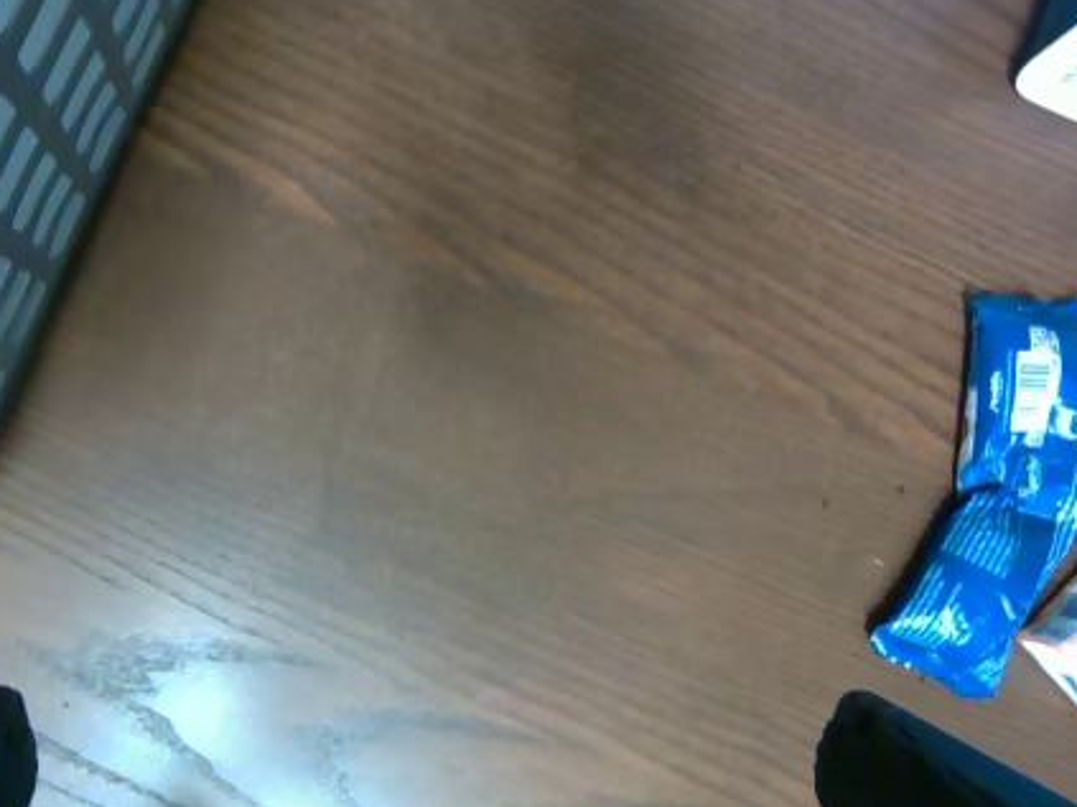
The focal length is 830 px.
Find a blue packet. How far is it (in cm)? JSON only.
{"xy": [1012, 528], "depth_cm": 37.0}
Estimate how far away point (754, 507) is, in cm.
38.2
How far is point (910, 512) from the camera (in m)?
0.389
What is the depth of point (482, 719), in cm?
36.9
